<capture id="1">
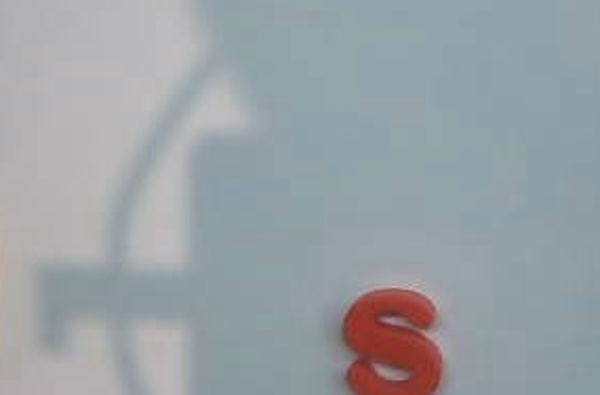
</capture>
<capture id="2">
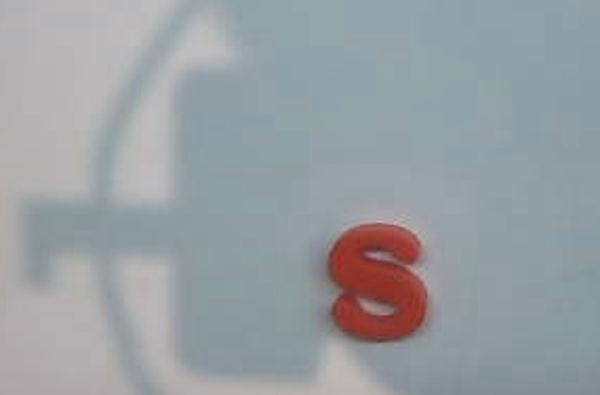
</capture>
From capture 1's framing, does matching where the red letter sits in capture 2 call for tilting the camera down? Yes
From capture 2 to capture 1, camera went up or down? Up
